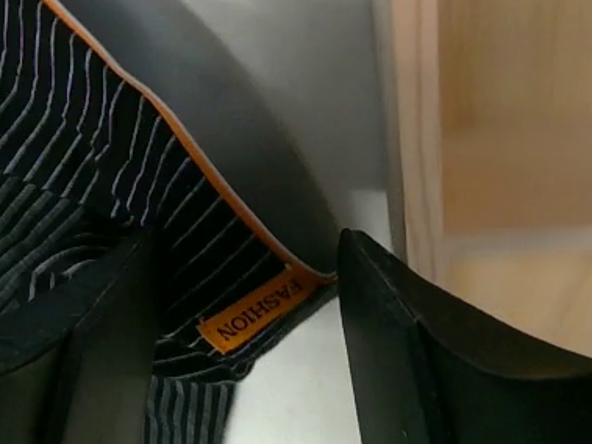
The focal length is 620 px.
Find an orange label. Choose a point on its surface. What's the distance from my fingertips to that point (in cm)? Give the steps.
Where the fingertips would meet: at (239, 228), depth ≈ 14.9 cm
Orange label: at (258, 310), depth ≈ 15.4 cm
Ahead = object depth - fingertip depth = 15.4 - 14.9 = 0.5 cm
Right of the fingertips ≈ 0.5 cm
Down from the fingertips ≈ 2.1 cm
Distance = sqrt(ahead^2 + right^2 + down^2) = sqrt(0.5^2 + 0.5^2 + 2.1^2) = 2.2 cm
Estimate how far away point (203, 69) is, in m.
0.151
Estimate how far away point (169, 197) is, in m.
0.149
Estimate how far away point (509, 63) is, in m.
0.142
